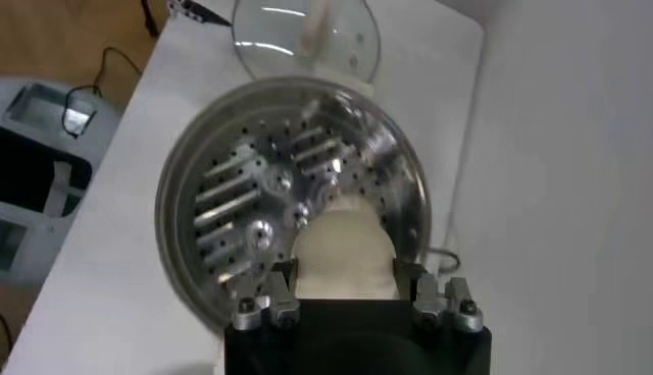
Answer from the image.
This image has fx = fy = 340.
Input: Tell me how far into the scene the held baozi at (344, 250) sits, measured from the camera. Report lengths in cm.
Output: 21.3 cm.
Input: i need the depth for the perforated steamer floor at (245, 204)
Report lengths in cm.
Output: 40.6 cm.
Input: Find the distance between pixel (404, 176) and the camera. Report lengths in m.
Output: 0.400 m.
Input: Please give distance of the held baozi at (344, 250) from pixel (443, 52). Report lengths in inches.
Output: 24.9 in.
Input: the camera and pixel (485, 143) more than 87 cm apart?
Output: No.
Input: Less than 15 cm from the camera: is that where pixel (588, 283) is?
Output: No.
